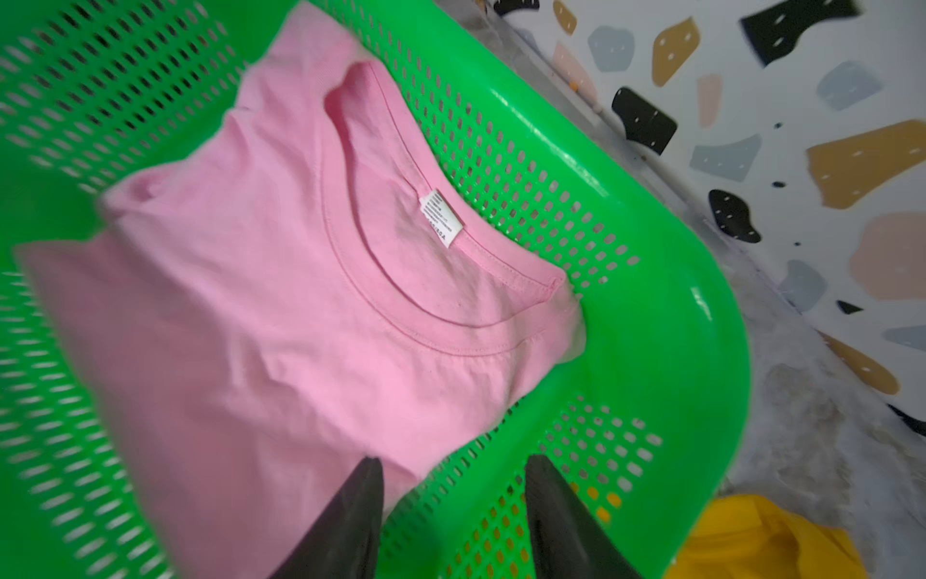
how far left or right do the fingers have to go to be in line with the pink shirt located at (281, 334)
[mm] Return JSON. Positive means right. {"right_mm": -105}
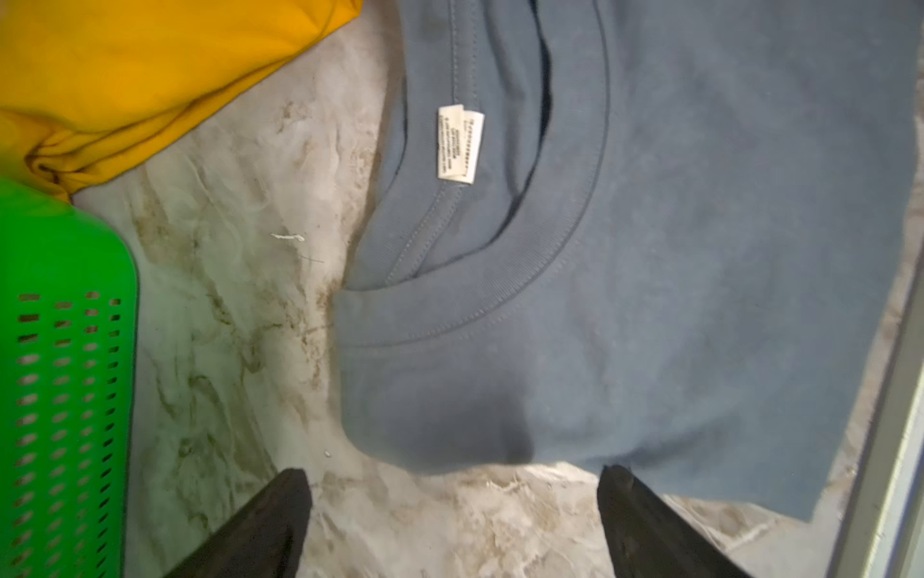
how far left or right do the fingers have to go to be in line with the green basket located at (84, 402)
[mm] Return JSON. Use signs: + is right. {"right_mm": -170}
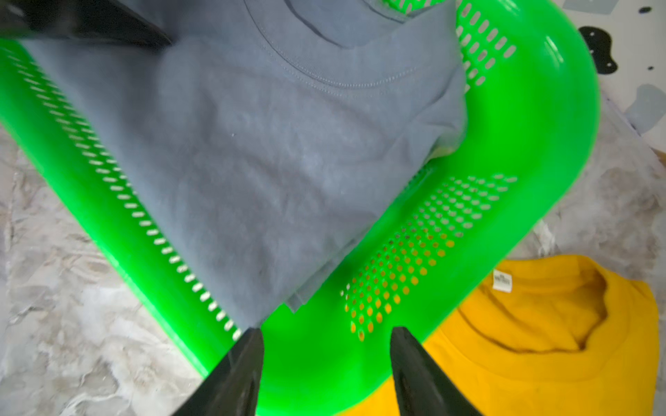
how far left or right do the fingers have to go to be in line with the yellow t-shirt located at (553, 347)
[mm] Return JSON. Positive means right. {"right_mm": 182}
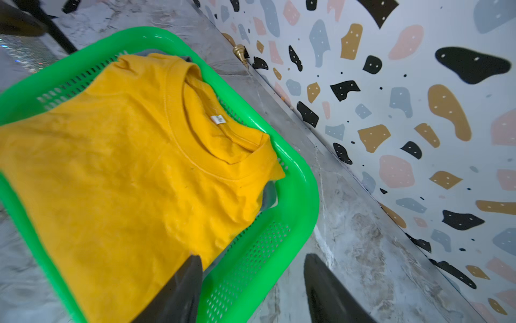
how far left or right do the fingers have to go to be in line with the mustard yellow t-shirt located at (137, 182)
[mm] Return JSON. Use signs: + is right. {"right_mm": -137}
